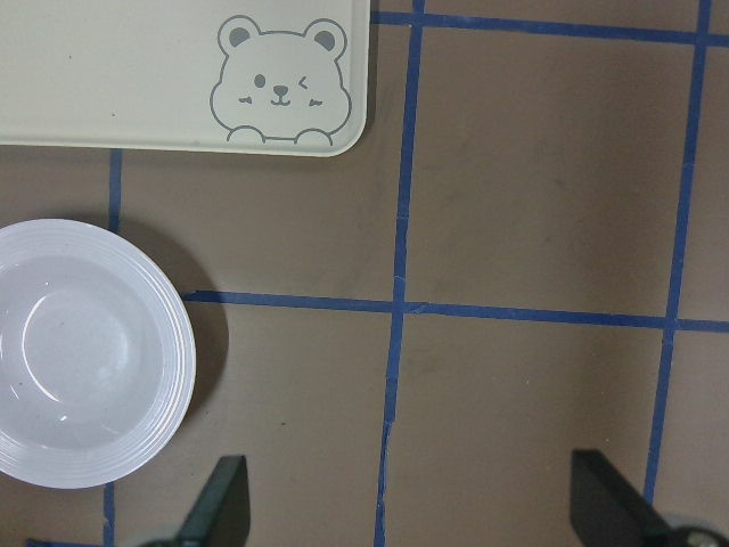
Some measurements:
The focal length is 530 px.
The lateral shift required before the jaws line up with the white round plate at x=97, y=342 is 244 mm left.
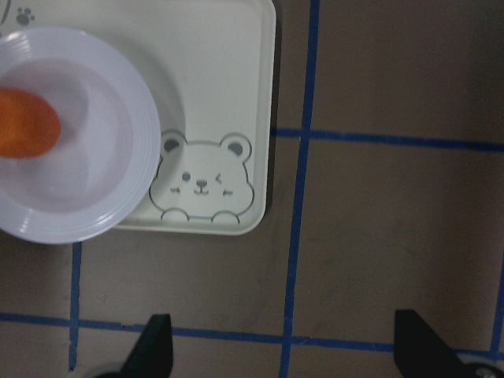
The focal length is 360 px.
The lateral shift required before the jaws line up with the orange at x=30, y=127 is 224 mm left.
